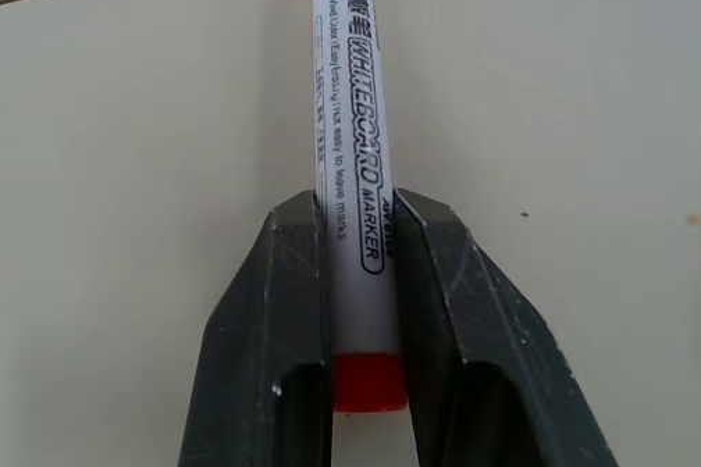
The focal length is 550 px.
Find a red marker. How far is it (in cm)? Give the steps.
Pixel: (351, 138)
Opposite edges: (316, 140), (387, 135)
Span in pixels = sqrt((387 - 316)**2 + (140 - 135)**2) = 71 px
Real span ~ 1.3 cm
Distance = focal length * real span / span in pixels = 550 * 1.3 / 71 = 10.1 cm
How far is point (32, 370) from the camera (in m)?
0.10
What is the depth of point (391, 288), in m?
0.08
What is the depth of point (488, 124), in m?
0.11
